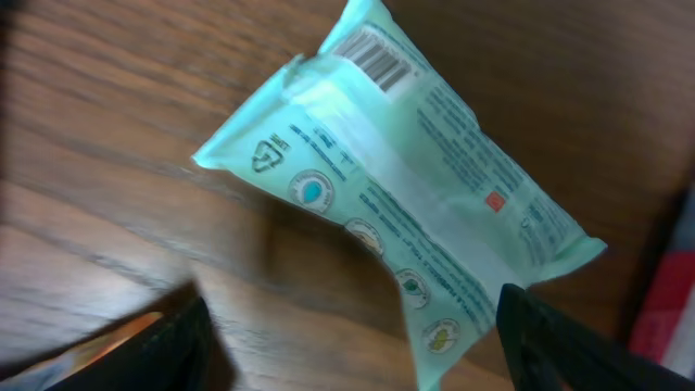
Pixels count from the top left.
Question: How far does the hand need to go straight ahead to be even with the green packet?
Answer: approximately 2.8 centimeters

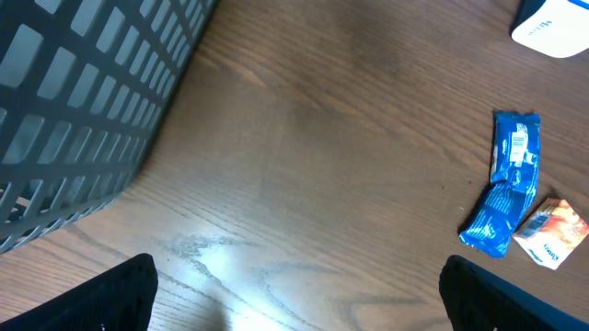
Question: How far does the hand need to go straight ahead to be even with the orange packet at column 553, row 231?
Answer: approximately 22.2 centimeters

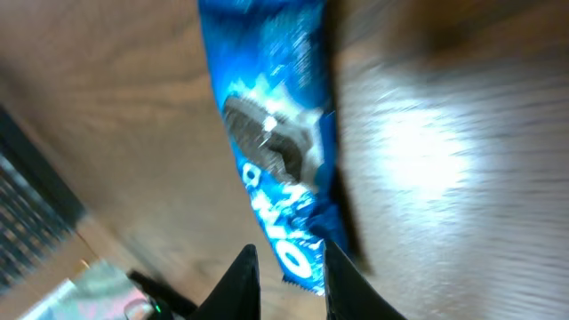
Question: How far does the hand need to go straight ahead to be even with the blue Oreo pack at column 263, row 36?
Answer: approximately 4.0 centimeters

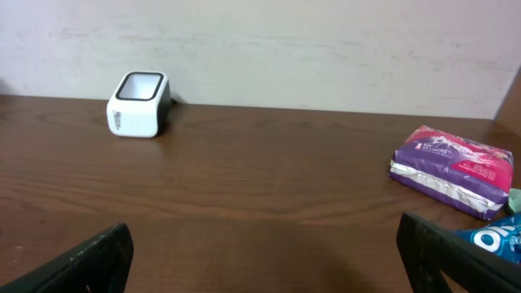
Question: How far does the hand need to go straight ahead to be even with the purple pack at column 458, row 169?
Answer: approximately 22.4 centimeters

